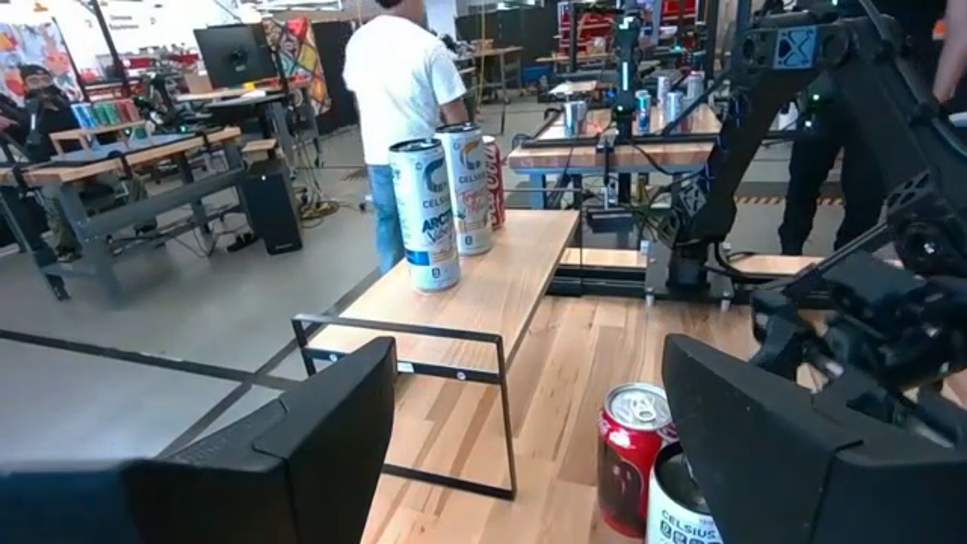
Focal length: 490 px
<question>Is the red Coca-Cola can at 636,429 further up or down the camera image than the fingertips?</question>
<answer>In the camera image, the red Coca-Cola can at 636,429 appears further down.</answer>
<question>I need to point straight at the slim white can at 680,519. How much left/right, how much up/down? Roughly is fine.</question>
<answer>The planar move that aligns the end effector with the slim white can at 680,519 is 0.10 metres to the right and 0.16 metres down.</answer>
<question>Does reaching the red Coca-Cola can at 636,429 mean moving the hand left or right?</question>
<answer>In the photo, the red Coca-Cola can at 636,429 is found to the right of the gripper.</answer>
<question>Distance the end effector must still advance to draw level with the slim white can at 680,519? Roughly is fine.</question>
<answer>To be level with the slim white can at 680,519, the gripper must still advance 0.11 metres.</answer>
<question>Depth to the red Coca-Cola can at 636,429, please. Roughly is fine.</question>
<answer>The red Coca-Cola can at 636,429 appears at a camera distance of 0.37 metres.</answer>
